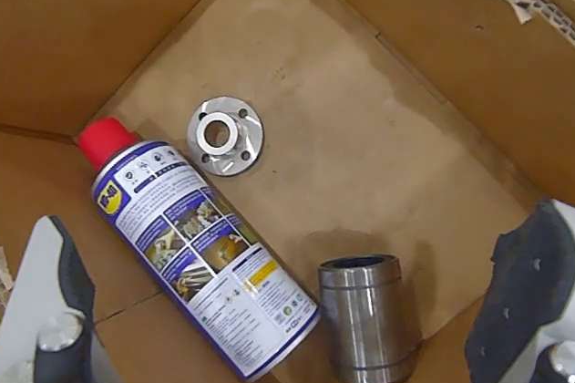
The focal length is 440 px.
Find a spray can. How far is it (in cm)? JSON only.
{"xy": [205, 255], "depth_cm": 25.8}
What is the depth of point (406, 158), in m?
0.292
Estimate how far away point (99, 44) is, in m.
0.262
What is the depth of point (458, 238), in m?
0.286
